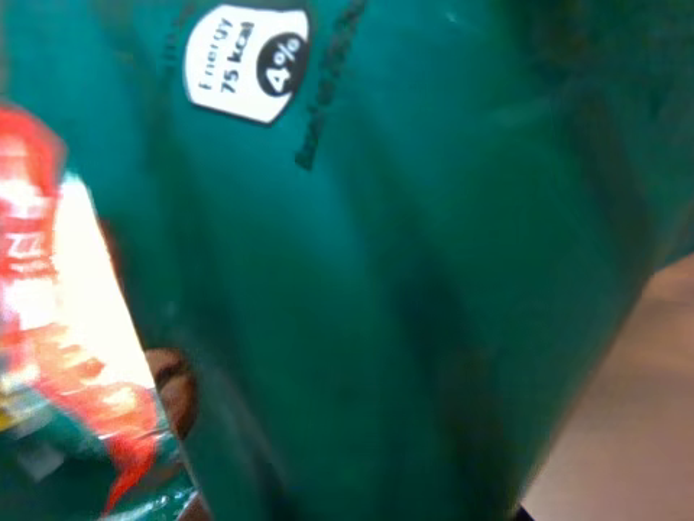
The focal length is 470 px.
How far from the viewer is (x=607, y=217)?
14.8 centimetres

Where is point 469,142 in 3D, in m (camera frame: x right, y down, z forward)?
(0.040, -0.039, 0.153)

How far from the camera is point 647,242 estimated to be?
0.149m

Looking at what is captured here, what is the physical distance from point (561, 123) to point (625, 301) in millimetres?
64

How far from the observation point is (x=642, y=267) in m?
0.152

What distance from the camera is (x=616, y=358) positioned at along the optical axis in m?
0.161

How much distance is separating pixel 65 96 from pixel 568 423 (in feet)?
0.756

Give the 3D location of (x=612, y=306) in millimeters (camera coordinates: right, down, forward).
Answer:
(90, 15, 155)

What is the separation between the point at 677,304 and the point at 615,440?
0.054 meters

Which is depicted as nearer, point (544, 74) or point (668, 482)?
point (544, 74)

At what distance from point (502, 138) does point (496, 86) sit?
0.017 m

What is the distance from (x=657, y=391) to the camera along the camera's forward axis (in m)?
0.160

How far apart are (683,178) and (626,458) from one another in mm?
100

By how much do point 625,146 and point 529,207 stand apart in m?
0.034

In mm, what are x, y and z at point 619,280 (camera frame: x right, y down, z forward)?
(91, 7, 153)

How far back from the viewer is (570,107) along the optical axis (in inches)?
5.64

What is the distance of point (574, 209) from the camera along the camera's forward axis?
0.485ft

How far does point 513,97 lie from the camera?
147 millimetres

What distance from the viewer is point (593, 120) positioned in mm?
143
